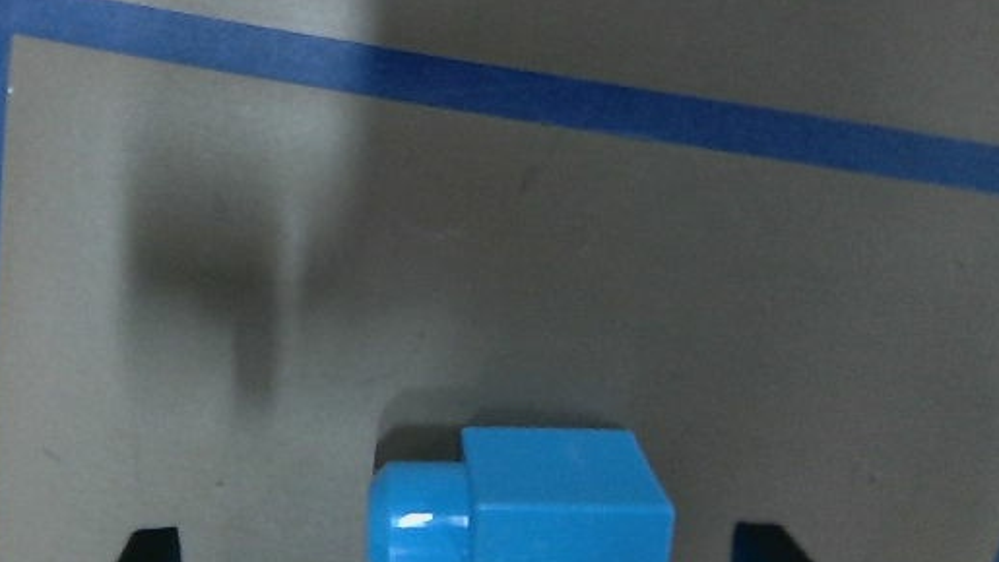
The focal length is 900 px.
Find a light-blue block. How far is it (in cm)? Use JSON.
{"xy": [551, 545], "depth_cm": 17.4}
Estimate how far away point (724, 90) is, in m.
0.18
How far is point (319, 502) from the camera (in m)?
0.20
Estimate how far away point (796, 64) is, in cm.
17.7
